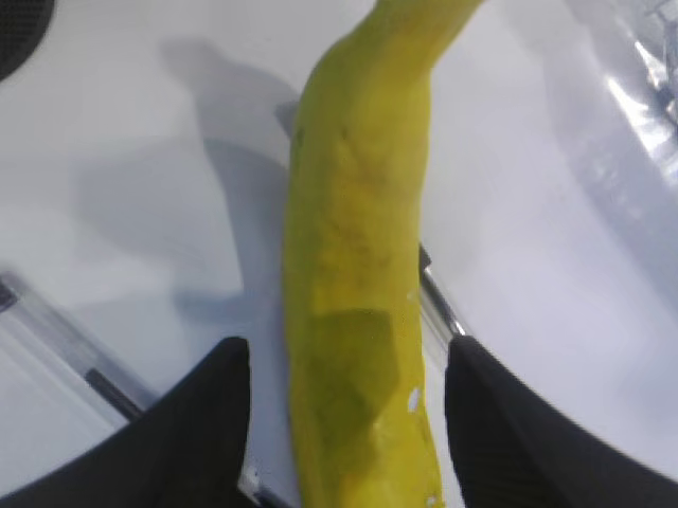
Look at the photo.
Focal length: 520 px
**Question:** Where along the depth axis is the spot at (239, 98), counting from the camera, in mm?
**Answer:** 166 millimeters

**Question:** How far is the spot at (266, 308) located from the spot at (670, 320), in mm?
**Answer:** 153 millimeters

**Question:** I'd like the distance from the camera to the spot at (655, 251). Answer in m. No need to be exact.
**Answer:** 0.20 meters

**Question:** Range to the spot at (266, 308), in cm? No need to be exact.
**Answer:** 16 centimeters

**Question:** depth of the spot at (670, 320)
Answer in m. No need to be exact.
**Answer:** 0.20 meters

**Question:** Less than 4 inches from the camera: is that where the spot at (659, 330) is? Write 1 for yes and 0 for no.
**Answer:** 0

